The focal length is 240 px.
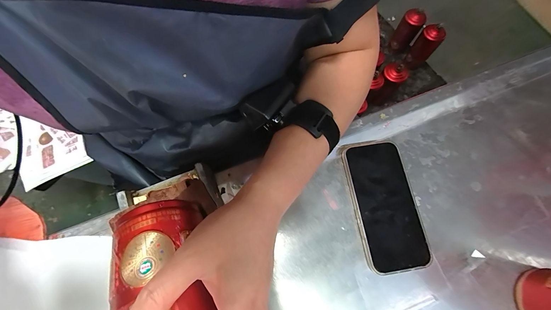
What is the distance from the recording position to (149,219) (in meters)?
0.194

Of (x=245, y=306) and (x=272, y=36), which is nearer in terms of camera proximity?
(x=245, y=306)

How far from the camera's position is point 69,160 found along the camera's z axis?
1.845 feet

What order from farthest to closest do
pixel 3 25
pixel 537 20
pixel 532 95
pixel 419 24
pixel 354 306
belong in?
pixel 537 20, pixel 419 24, pixel 532 95, pixel 354 306, pixel 3 25

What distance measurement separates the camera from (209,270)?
0.161 m

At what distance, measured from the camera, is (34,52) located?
0.160m

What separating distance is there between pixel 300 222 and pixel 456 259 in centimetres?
19.8

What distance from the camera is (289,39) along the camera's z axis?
22.0 cm

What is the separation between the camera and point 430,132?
333 millimetres

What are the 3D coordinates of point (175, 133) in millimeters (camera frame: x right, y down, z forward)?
(-127, -27, 301)

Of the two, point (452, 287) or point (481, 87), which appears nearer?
point (452, 287)

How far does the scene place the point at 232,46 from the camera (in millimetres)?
204

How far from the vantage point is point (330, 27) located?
230mm

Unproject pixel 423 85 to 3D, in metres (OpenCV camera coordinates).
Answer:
(0.608, -0.286, 0.971)

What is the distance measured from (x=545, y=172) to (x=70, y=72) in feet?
1.795

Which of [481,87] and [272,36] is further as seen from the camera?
[481,87]

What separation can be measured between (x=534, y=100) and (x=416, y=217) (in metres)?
0.267

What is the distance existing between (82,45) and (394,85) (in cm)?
103.9

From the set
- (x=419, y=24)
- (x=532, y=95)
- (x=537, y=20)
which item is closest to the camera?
(x=532, y=95)

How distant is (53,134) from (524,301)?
919 millimetres

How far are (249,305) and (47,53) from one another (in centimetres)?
21.9

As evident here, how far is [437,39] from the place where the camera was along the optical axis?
2.783ft

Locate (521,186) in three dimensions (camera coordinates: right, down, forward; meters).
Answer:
(0.331, 0.043, 0.318)
